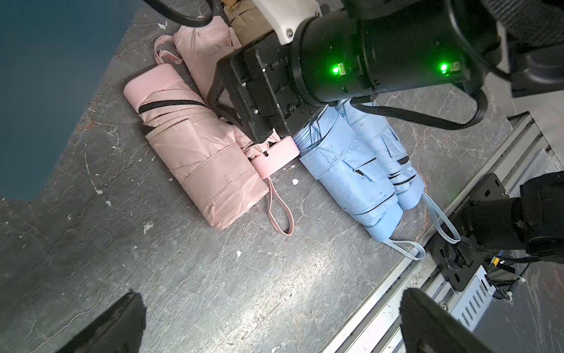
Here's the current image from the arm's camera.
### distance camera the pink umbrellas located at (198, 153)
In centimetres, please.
Estimated at 23.7 cm.

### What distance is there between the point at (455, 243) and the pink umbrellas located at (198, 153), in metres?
About 0.354 m.

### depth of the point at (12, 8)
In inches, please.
Close to 2.2 in.

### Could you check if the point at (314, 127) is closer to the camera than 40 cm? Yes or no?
yes

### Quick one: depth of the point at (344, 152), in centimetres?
Roughly 29.7 cm.

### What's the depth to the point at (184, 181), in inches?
That's 9.6 in.

